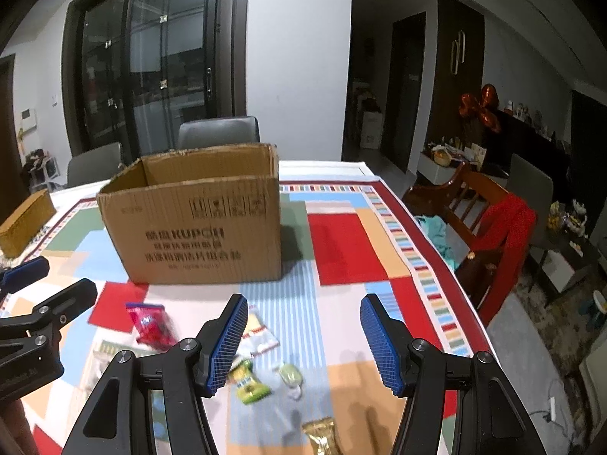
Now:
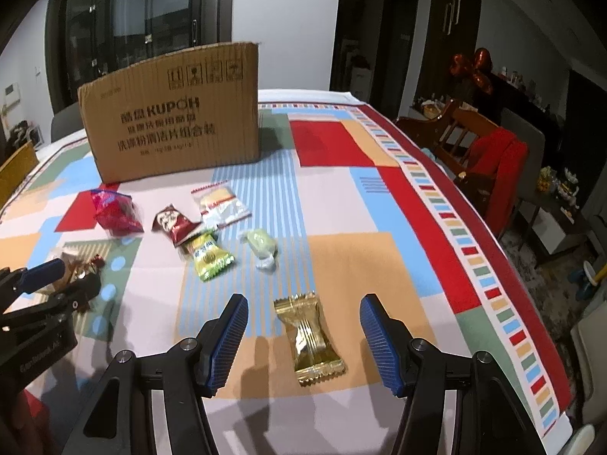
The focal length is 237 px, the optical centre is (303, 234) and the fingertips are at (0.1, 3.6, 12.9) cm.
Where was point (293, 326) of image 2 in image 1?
[315, 441]
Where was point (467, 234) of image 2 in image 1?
[464, 344]
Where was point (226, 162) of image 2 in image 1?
[252, 279]
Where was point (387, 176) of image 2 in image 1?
[398, 290]
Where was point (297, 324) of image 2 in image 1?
[318, 440]
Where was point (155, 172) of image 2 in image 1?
[184, 282]
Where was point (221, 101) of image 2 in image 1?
[246, 232]
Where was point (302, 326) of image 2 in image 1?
[322, 441]
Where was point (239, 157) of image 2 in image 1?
[264, 275]
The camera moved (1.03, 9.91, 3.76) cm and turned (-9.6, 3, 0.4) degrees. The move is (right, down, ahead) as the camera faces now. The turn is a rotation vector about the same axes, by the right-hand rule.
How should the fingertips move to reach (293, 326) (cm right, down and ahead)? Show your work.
Match in image 1: (315, 441)
Lens distortion: too large to triangulate
Estimated depth ≈ 14.3 cm
Right of the camera ≈ -0.7 cm
Down from the camera ≈ 5.8 cm
Offset = (right, down, depth) − fingertips = (-0.7, 5.8, 14.3) − (0.1, 3.6, 12.9) = (-0.8, 2.2, 1.4) cm
Between the fingers? no
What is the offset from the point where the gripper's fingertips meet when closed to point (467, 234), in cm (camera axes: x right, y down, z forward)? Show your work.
Match in image 1: (464, 344)
Lens distortion: too large to triangulate
Estimated depth ≈ 22.2 cm
Right of the camera ≈ 18.4 cm
Down from the camera ≈ 0.0 cm
Offset = (right, down, depth) − fingertips = (18.4, 0.0, 22.2) − (0.1, 3.6, 12.9) = (18.3, -3.6, 9.3) cm
Between the fingers? no
